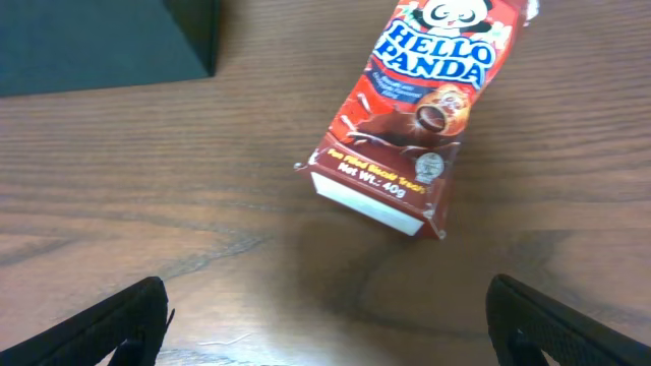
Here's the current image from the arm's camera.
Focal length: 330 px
**How big is the depth gap between pixel column 241, row 17 and pixel column 406, row 308?
(a) 12 cm
(b) 4 cm
(c) 7 cm**
(c) 7 cm

**Which sits further from the lens, pixel column 276, row 305 or pixel column 544, row 66?
(a) pixel column 276, row 305
(b) pixel column 544, row 66**
(b) pixel column 544, row 66

**What distance is pixel column 632, row 60 from the camera at?
(a) 211 cm
(b) 96 cm
(c) 20 cm
(d) 44 cm**
(c) 20 cm

**Pixel column 164, row 185 from pixel column 544, row 66, distance?
(a) 35 cm
(b) 24 cm**
(b) 24 cm

